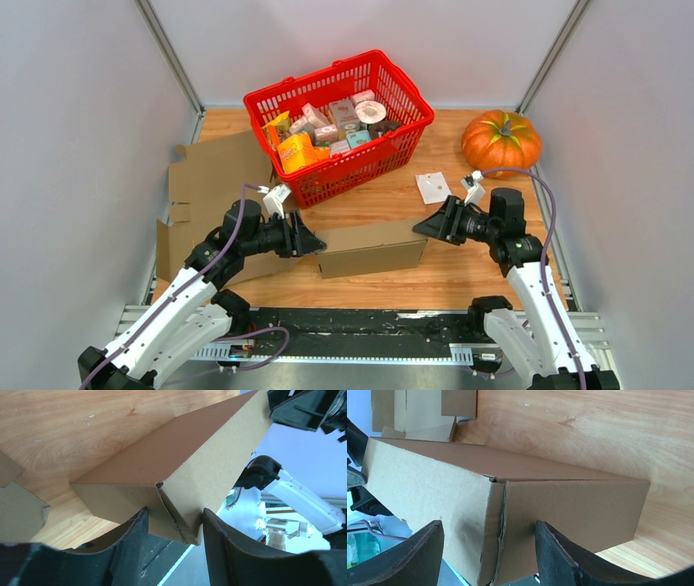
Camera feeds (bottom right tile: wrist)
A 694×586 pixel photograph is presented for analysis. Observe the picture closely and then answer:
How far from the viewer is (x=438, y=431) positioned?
0.531 meters

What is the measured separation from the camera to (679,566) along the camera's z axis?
0.242 meters

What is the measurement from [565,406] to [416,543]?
0.267m

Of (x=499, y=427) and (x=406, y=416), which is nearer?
(x=499, y=427)

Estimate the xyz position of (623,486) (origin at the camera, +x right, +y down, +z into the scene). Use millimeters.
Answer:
(82, -1, 218)

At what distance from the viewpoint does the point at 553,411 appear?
32.9 centimetres

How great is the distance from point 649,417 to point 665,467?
49mm

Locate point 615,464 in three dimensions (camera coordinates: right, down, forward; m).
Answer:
(0.096, -0.024, 0.277)

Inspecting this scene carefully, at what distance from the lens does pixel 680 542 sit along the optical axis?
0.789 ft

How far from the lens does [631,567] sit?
27.0 centimetres

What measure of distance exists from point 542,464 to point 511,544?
0.379 feet

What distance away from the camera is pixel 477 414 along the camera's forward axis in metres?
0.439

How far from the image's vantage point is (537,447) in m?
0.349

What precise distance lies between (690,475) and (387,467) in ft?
0.896

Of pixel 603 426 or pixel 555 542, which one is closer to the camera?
pixel 555 542

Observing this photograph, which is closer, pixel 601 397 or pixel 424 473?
pixel 424 473

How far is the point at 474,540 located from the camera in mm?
133

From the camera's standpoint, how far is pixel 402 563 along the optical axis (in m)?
0.078

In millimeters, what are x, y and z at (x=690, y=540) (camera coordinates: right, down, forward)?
(143, 45, 236)

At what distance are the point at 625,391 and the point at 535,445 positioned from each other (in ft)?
0.404

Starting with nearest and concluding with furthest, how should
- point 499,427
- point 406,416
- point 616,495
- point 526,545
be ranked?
point 526,545
point 616,495
point 499,427
point 406,416

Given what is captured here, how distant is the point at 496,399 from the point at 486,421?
0.040 m

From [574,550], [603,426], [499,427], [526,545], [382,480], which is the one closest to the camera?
[574,550]
